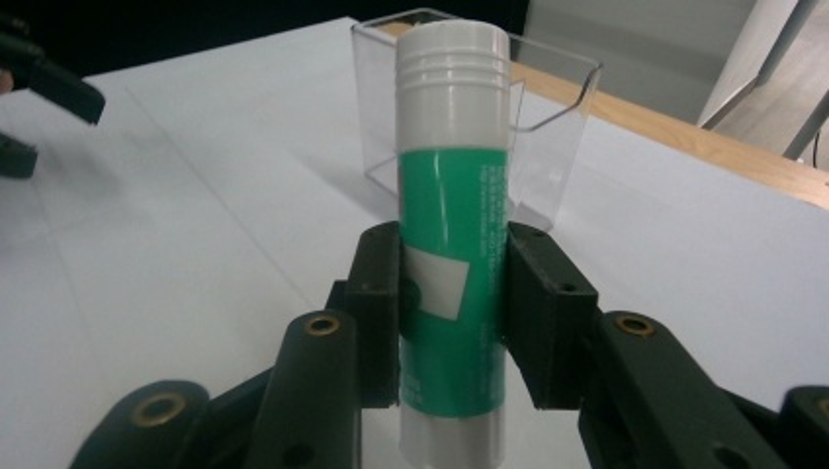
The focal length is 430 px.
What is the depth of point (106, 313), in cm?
21.5
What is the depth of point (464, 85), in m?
0.087
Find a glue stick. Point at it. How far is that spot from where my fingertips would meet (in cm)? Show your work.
Where the fingertips would meet: at (447, 258), depth ≈ 11.2 cm
Glue stick: at (452, 53), depth ≈ 8.7 cm
Ahead = object depth - fingertip depth = 8.7 - 11.2 = -2.5 cm
Right of the fingertips ≈ -0.1 cm
Down from the fingertips ≈ -4.4 cm
Straight-line distance = sqrt(ahead^2 + right^2 + down^2) = sqrt((-2.5)^2 + (-0.1)^2 + (-4.4)^2) = 5.1 cm
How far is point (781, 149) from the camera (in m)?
1.556
